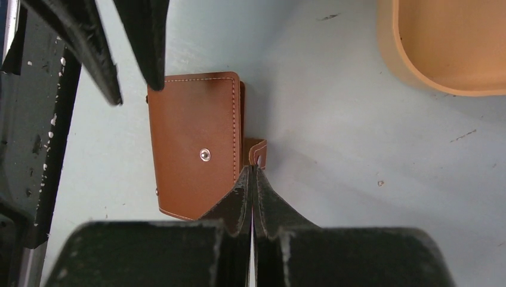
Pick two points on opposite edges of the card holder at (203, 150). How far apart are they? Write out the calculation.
True span ≈ 7.9 cm
Opposite edges: (153, 150), (261, 139)
Span in pixels = sqrt((261 - 153)^2 + (150 - 139)^2) = 109 px
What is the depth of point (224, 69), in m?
0.18
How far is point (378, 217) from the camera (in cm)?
18.4
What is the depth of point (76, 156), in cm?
22.8
